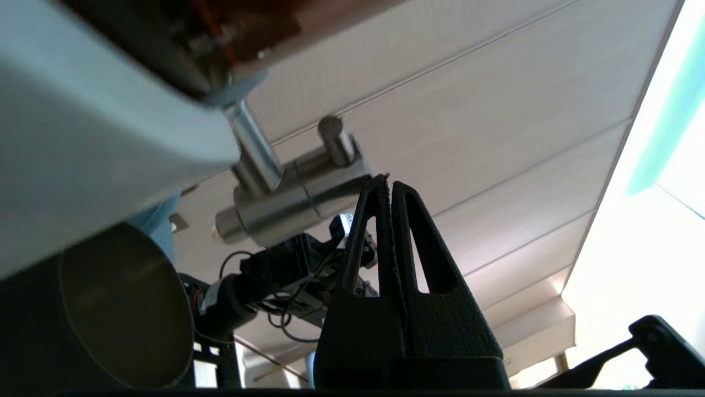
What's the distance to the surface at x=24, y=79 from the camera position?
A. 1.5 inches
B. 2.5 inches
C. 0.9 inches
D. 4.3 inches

B.

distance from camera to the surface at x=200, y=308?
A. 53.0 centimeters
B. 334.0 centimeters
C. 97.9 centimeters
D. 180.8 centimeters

A.

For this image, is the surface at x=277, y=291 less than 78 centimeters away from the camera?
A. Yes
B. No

A.

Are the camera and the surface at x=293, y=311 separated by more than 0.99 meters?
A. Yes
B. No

B.

